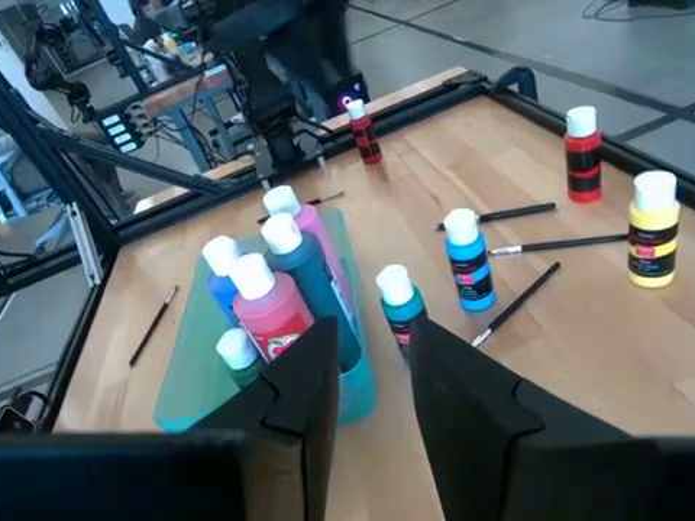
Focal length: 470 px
[INFO] camera range to the spot at pixel (621,345): 0.37 metres
[INFO] nearer to lens (the spot at pixel (501,330) / the spot at pixel (19,358)): The spot at pixel (501,330)
[INFO] distance camera to the spot at pixel (663,23): 2.84 metres
